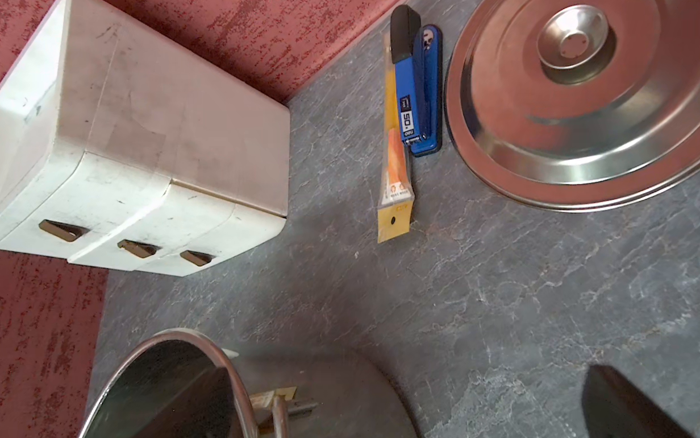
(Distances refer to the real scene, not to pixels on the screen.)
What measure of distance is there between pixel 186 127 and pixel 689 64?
483mm

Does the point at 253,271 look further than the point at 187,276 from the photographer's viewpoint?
No

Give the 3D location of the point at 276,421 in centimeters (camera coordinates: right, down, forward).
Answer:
(-3.5, 9.5, 21.7)

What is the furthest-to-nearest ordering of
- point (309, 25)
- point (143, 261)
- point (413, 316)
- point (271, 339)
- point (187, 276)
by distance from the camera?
1. point (187, 276)
2. point (143, 261)
3. point (309, 25)
4. point (271, 339)
5. point (413, 316)

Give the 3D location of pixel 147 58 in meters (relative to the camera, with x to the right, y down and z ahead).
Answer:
(-0.221, -0.168, 0.443)

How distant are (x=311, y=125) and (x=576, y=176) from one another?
0.369 m

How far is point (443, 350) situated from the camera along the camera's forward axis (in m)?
0.340

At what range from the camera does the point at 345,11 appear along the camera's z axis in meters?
0.521

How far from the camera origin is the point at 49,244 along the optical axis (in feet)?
1.712

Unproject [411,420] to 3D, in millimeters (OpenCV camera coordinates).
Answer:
(56, 161, 348)

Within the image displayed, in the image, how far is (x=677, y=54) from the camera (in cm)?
24.2

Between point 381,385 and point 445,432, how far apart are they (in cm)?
6.4

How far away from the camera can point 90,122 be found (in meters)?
0.385

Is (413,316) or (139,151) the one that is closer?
(413,316)

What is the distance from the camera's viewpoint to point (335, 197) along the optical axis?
48.0cm

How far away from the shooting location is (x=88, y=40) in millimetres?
402

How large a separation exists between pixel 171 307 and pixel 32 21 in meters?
0.411

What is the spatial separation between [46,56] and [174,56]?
15.2cm

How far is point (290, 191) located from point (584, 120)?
1.249 feet

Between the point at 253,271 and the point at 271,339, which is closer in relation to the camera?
the point at 271,339

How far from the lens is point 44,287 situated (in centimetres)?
86.7

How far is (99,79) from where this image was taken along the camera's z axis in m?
0.400

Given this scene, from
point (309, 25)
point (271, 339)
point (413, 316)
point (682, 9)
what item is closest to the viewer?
point (682, 9)
